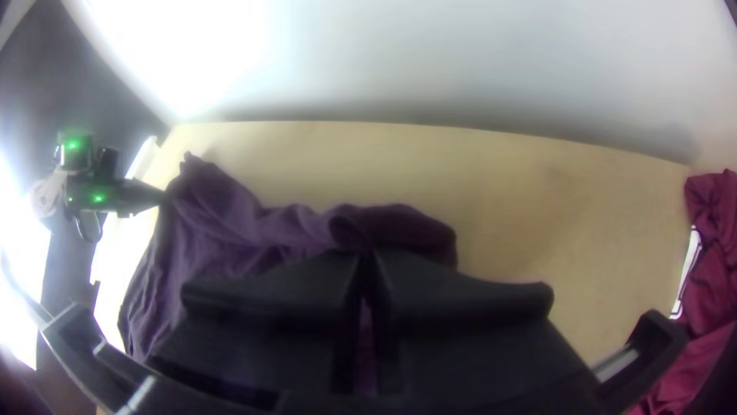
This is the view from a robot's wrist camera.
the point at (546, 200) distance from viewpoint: 18.5 cm.
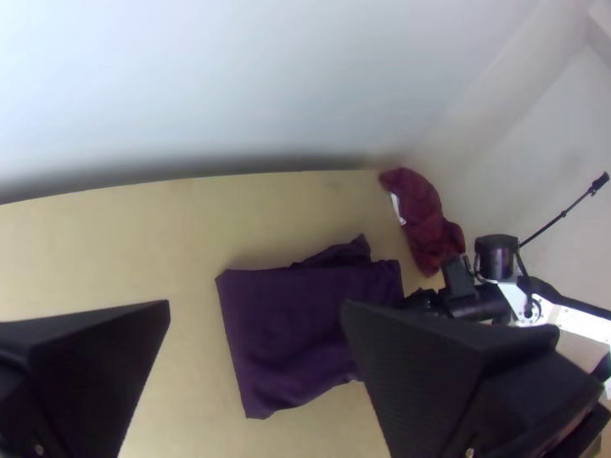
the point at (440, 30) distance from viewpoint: 51.4 cm.
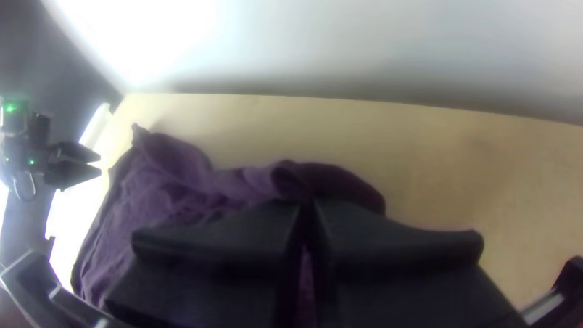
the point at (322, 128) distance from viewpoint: 27.2 cm.
